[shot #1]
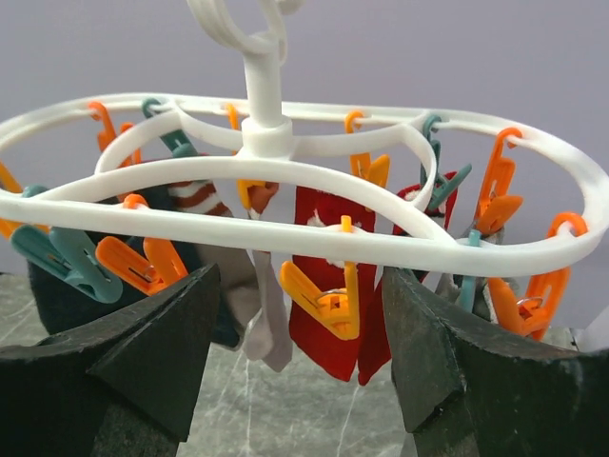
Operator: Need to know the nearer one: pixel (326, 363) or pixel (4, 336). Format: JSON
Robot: {"value": "pixel (326, 363)"}
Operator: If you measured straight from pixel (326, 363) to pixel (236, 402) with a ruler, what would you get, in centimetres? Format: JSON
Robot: {"value_cm": 27.8}
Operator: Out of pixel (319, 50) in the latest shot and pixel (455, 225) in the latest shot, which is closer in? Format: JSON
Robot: {"value": "pixel (319, 50) in the latest shot"}
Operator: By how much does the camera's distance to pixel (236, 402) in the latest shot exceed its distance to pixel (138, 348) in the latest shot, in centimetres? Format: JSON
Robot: {"value_cm": 50.6}
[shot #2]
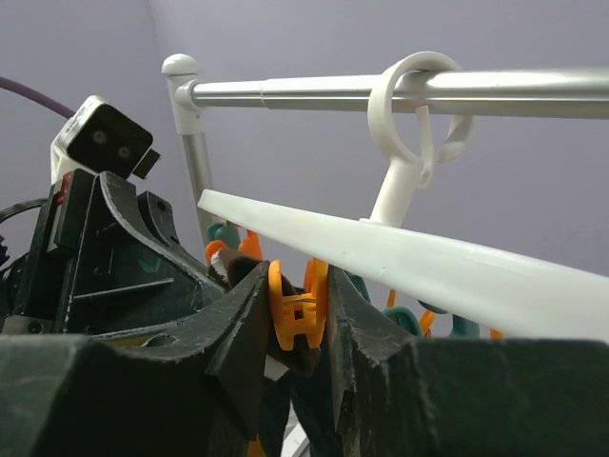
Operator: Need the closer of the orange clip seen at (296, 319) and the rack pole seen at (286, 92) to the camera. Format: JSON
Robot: {"value": "orange clip"}
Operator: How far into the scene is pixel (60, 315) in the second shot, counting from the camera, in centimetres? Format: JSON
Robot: {"value_cm": 17.5}
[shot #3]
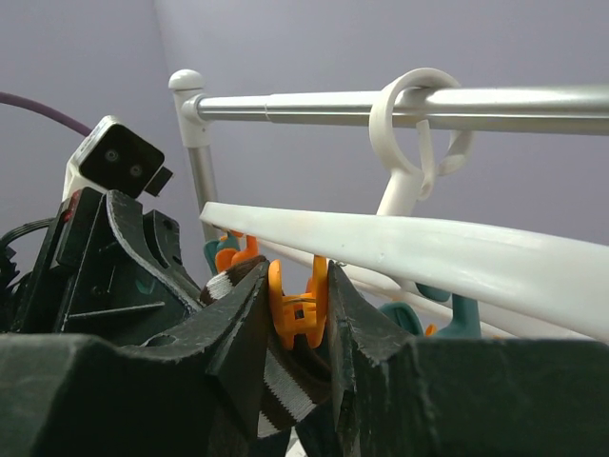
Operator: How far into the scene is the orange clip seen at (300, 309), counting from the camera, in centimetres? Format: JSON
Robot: {"value_cm": 13.7}
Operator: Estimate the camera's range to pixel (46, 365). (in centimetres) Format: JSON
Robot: {"value_cm": 3.2}
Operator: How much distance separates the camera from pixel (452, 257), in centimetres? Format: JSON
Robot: {"value_cm": 9.3}
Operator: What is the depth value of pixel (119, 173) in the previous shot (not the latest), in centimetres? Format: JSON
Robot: {"value_cm": 25.4}
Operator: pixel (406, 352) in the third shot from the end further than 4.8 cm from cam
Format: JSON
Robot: {"value": true}
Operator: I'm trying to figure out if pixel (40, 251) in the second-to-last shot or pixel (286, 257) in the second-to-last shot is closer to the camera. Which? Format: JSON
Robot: {"value": "pixel (40, 251) in the second-to-last shot"}
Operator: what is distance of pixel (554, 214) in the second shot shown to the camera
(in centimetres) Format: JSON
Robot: {"value_cm": 43.2}
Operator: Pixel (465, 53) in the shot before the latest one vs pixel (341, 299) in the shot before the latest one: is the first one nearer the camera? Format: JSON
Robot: {"value": false}
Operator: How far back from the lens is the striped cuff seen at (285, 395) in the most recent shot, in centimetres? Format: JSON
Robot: {"value_cm": 14.3}
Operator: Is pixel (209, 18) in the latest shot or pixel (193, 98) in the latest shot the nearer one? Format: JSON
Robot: {"value": "pixel (193, 98) in the latest shot"}
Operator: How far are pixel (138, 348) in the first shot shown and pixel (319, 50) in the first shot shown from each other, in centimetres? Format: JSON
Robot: {"value_cm": 39.2}
